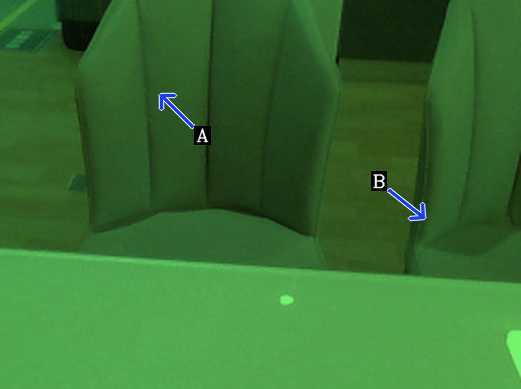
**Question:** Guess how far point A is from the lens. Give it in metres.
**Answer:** 1.40 meters, roughly.

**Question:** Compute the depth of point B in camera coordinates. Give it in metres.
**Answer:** Around 1.42 meters.

